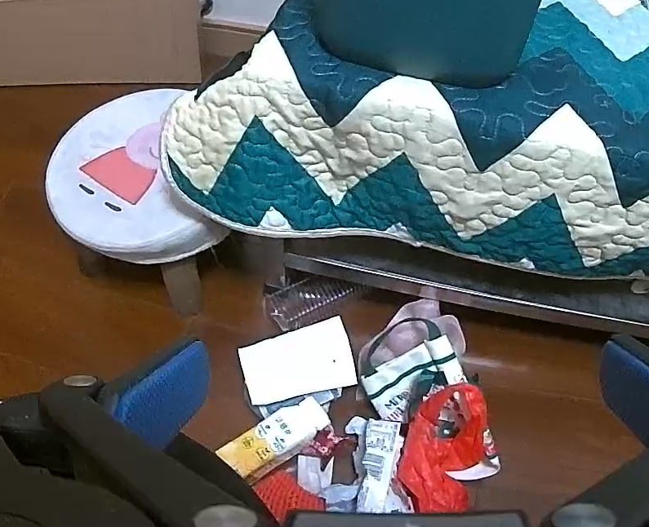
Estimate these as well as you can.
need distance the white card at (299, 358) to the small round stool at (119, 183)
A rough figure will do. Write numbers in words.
thirty-one centimetres
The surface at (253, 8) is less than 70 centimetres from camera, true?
no
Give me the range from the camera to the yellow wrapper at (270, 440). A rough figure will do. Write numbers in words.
sixty-seven centimetres
